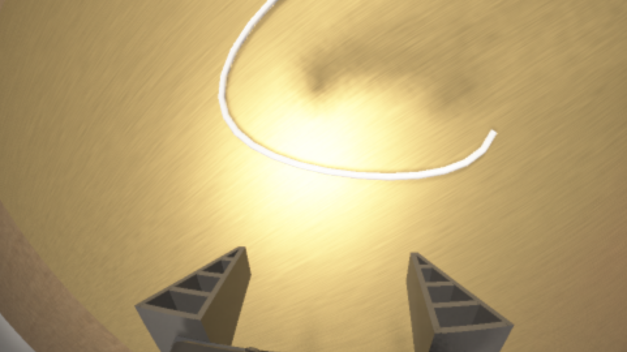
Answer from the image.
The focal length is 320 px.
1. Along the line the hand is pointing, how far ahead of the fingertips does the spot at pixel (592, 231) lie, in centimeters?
10.6 centimeters.
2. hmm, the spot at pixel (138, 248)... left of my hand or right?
The answer is left.
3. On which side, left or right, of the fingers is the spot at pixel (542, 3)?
My answer: right.
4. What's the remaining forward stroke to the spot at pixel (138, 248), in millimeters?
About 118 millimeters, forward only.
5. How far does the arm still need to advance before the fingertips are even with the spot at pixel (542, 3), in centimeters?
The spot at pixel (542, 3): 10.9 centimeters.
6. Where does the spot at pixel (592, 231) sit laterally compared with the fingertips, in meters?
Probably 0.245 meters to the right.
